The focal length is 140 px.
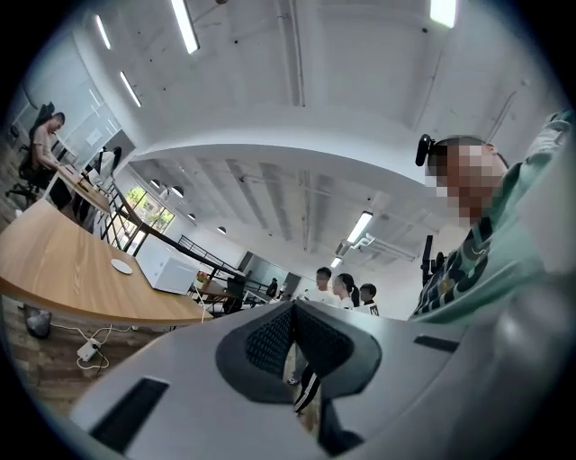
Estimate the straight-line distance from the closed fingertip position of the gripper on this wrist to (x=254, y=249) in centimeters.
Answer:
717.5

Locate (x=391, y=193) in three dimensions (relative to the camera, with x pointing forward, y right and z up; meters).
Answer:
(0.948, 0.831, 0.312)

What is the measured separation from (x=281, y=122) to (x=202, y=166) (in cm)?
444.7

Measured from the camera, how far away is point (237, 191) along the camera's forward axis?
5.257 m

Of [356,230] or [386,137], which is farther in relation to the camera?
[356,230]

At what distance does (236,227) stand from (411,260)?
776.4cm

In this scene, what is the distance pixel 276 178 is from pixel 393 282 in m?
4.152

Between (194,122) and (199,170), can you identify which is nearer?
(194,122)

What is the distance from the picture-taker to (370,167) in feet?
2.820

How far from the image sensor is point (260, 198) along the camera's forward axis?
5.058 metres

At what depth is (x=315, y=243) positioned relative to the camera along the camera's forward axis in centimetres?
560.2

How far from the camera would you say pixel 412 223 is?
2065mm

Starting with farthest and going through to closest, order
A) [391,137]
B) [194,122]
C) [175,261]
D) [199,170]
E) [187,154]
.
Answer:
[199,170] → [194,122] → [187,154] → [391,137] → [175,261]

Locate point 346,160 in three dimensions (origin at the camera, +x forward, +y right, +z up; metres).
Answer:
(0.906, 0.417, 0.533)

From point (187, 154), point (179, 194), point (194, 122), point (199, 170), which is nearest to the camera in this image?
point (187, 154)

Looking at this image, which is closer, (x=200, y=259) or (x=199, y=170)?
(x=200, y=259)

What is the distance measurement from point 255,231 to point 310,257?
10.736 feet

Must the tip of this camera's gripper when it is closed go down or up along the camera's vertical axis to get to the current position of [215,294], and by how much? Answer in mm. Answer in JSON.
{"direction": "down", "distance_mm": 747}

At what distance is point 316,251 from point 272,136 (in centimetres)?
564.4

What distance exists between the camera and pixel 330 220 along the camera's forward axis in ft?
12.600

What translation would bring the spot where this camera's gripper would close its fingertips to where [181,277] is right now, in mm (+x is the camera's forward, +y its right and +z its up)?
(666, -773, -271)

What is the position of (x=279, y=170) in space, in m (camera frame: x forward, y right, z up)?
(3.311, -0.280, 1.579)

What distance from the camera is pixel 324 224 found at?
4.158 m

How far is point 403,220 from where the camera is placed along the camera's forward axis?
2.148m

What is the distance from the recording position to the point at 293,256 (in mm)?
6674

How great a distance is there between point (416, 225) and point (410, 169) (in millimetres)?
2089

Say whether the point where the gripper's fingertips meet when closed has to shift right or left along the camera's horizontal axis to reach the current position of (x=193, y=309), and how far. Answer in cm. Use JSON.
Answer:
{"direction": "left", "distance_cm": 67.0}
